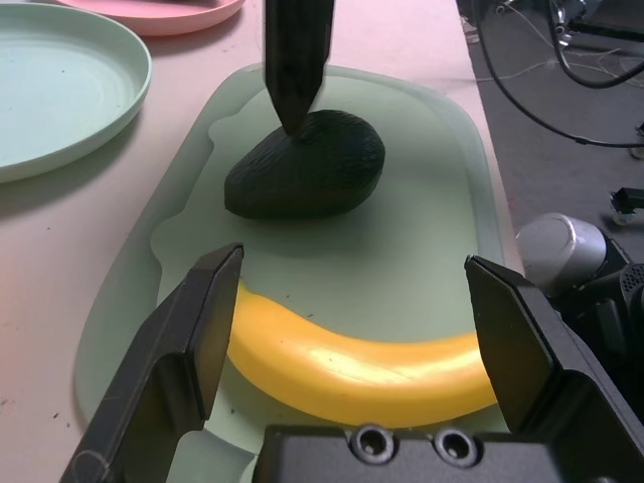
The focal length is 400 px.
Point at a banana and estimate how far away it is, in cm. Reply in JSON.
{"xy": [343, 379], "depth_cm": 16.7}
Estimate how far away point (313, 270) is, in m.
0.229
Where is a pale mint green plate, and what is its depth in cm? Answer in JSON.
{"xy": [74, 69], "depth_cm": 31.0}
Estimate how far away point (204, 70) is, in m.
0.342
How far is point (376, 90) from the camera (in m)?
0.352
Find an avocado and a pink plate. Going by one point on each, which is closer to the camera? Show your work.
Avocado: at (316, 173), depth ≈ 21.1 cm
Pink plate: at (148, 17), depth ≈ 33.3 cm
Depths: 21.1 < 33.3
Answer: avocado
